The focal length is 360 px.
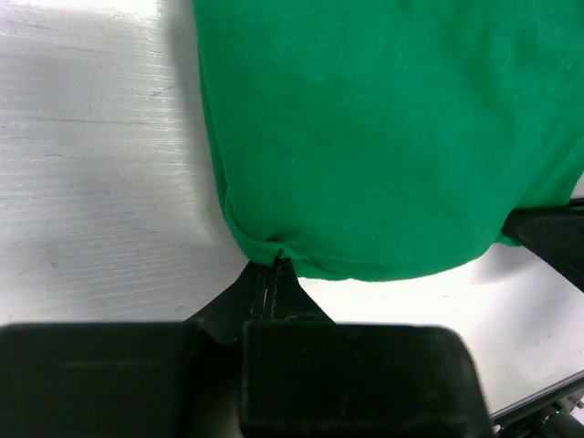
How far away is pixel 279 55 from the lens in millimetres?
110

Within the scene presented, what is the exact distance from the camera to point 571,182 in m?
0.194

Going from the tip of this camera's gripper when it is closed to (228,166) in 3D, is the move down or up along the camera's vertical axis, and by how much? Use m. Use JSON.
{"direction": "up", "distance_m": 0.035}

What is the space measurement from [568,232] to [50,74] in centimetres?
23.1

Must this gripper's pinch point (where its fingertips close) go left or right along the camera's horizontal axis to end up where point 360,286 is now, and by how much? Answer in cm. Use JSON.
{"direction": "right", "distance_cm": 4.5}

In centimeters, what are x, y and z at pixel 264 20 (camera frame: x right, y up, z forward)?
(-0.6, 5.9, 10.3)

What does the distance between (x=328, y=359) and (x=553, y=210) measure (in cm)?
21.0

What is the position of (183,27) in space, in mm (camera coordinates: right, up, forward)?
(-29, 55, 100)

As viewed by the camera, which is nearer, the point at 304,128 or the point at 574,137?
the point at 304,128

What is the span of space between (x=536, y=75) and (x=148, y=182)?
0.562 ft

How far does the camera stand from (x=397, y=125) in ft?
0.459

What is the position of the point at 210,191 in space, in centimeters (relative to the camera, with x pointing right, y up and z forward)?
(-2.6, 1.1, 12.6)

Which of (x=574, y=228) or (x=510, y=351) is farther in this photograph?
(x=510, y=351)

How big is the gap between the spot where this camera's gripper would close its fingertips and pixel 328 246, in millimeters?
24

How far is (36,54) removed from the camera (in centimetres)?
8.9

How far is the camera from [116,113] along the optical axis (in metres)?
0.103

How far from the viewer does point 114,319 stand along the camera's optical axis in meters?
0.134

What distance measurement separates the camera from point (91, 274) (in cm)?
12.2

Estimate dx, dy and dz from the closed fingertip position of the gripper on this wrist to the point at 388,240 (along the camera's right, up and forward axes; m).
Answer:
(0.053, 0.008, 0.015)

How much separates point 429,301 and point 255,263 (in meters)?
0.141

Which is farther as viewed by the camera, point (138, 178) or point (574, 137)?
point (574, 137)

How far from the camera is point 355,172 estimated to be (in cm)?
14.2

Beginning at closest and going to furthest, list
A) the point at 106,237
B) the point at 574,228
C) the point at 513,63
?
the point at 106,237
the point at 513,63
the point at 574,228

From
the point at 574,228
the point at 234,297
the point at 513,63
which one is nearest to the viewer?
the point at 234,297

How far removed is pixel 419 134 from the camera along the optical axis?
14.6 centimetres

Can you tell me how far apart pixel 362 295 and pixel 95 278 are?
0.420 ft

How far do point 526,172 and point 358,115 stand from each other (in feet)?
0.366
